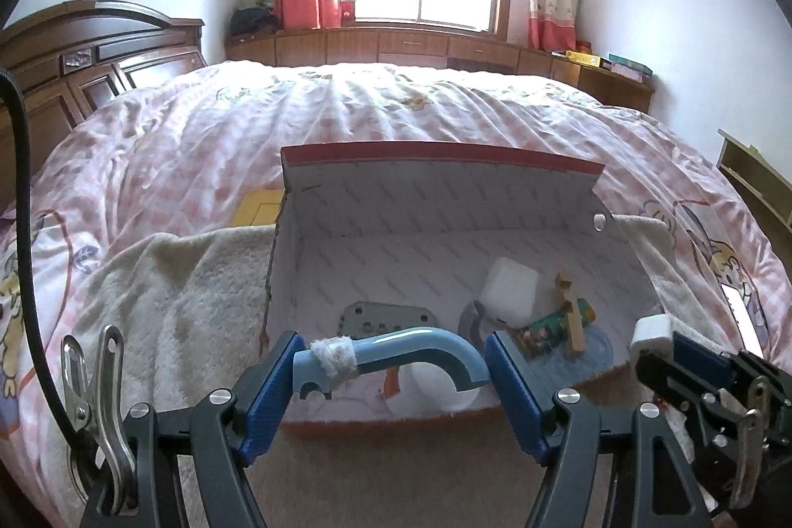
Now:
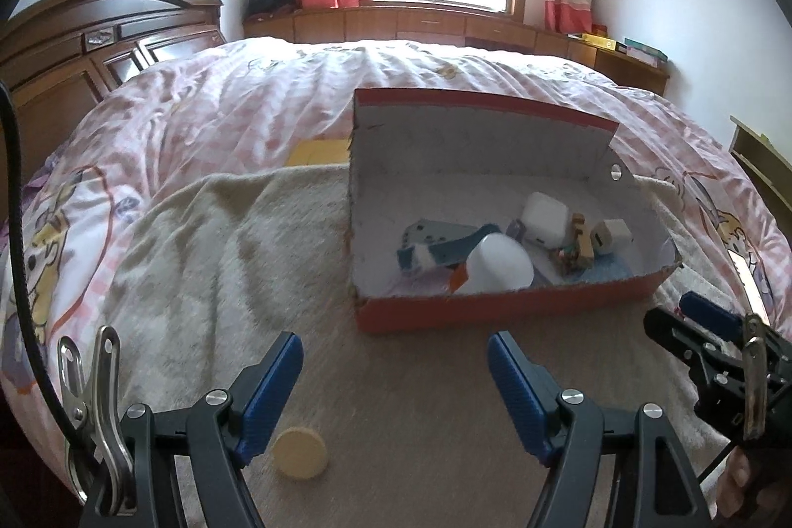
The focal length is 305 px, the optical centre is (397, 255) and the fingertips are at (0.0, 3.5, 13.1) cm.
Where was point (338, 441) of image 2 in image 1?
out of view
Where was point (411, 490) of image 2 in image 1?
out of view
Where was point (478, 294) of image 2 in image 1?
[405, 420]
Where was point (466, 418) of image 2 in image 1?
[402, 523]
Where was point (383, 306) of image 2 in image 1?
[299, 427]
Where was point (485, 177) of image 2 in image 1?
[445, 237]
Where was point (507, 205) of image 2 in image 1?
[469, 272]
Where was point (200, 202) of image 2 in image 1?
[142, 267]
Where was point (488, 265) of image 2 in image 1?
[419, 384]
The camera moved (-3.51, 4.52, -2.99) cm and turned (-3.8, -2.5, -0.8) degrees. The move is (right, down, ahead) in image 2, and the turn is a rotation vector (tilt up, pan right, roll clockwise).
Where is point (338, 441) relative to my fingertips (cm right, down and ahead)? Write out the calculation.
Same point in image 1: out of view, so can't triangulate
Depth by eye: about 15.1 cm
Right of the camera: about -3.4 cm
Down from the camera: about 10.8 cm
Offset = (right, down, depth) - fingertips = (-3.4, 10.8, 15.1) - (0.0, 3.5, 13.1) = (-3.4, 7.3, 2.0) cm
Between the fingers? no
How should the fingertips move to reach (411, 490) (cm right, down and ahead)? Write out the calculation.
Same point in image 1: out of view, so can't triangulate
Depth by eye: about 13.4 cm
Right of the camera: about 0.8 cm
Down from the camera: about 13.2 cm
Offset = (right, down, depth) - fingertips = (0.8, 13.2, 13.4) - (0.0, 3.5, 13.1) = (0.8, 9.7, 0.3) cm
Between the fingers? no
